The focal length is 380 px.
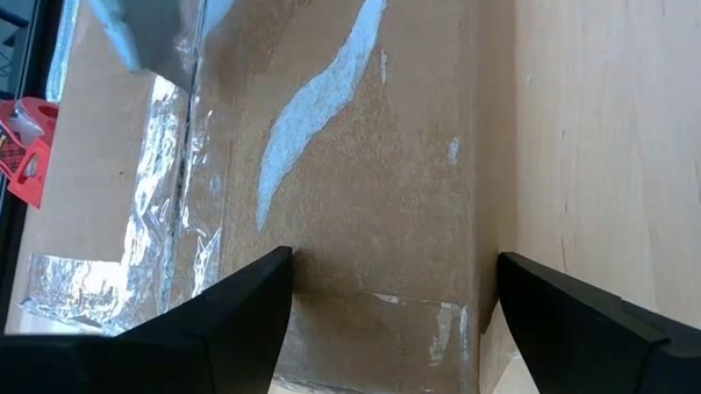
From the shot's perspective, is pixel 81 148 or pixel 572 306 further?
pixel 81 148

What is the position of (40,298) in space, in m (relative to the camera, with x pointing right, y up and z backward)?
(-0.141, -0.046, -0.169)

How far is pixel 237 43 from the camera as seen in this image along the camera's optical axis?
136 mm

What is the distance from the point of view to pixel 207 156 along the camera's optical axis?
0.442 ft

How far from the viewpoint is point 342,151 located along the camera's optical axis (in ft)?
0.355

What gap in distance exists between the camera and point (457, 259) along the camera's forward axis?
8.8 centimetres

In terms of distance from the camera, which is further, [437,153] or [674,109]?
[674,109]

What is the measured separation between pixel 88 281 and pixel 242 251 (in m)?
0.083

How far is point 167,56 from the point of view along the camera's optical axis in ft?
0.442

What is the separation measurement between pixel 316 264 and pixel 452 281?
3.8cm

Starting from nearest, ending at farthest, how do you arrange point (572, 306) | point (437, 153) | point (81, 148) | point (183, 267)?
1. point (572, 306)
2. point (437, 153)
3. point (183, 267)
4. point (81, 148)

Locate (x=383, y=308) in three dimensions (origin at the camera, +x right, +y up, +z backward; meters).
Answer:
(0.008, -0.028, -0.094)

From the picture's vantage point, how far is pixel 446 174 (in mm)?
93

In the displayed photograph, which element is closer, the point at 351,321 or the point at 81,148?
the point at 351,321

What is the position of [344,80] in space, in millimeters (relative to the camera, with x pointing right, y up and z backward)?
(-2, 34, -112)

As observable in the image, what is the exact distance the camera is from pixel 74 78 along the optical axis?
0.187 meters

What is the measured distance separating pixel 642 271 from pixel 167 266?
7.00 inches

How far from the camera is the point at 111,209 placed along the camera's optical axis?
156 millimetres

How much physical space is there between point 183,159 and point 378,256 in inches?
3.42

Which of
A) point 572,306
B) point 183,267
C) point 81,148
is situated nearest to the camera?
point 572,306

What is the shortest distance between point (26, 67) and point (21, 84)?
2.8 centimetres

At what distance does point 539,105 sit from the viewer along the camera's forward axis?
6.68 inches
